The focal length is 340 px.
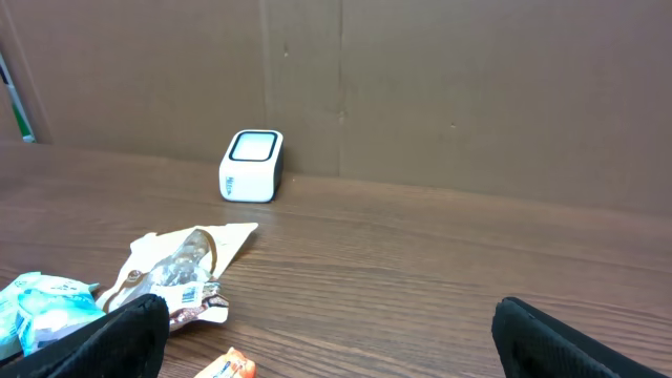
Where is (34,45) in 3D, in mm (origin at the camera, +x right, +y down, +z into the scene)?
(-656, -311, 742)

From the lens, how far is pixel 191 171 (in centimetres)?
67.2

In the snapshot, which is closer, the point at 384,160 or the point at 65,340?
the point at 65,340

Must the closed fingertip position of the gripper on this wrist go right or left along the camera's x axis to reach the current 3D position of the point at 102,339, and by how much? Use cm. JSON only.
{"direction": "left", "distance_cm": 4.7}

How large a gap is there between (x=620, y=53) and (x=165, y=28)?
734 mm

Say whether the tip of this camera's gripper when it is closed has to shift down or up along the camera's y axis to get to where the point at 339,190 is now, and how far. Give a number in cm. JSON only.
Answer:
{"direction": "up", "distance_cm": 2.9}

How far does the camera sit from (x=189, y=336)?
0.31 metres

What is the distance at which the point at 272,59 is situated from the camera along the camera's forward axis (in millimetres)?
599

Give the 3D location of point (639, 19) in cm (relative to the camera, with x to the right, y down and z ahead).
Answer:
(39.7, -21.7, 43.9)

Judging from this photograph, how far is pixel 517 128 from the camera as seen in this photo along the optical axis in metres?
0.53

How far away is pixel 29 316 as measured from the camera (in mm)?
268

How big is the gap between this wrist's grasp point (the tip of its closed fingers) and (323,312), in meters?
0.26

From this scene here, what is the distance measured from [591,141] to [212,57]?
2.128 ft

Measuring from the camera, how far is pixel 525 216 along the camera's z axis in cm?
51.6

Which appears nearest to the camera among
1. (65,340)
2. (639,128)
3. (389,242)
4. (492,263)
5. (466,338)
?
(65,340)

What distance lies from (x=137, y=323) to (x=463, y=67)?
1.792 feet

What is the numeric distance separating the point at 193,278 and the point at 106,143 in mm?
632

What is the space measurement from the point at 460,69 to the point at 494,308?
13.84 inches

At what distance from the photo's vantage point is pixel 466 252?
0.43 m

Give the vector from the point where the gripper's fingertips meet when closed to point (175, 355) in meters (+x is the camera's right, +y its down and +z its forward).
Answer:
(-0.137, 0.112, 0.201)

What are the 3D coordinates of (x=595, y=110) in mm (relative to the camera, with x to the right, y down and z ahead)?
(383, -112, 492)

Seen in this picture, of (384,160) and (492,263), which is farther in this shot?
(384,160)

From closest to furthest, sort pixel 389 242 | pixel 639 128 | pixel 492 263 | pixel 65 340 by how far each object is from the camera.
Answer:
pixel 65 340 < pixel 492 263 < pixel 389 242 < pixel 639 128

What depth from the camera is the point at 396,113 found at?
1.890ft

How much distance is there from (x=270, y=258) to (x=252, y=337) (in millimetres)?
119

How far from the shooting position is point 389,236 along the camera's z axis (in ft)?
1.53

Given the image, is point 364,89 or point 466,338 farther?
point 364,89
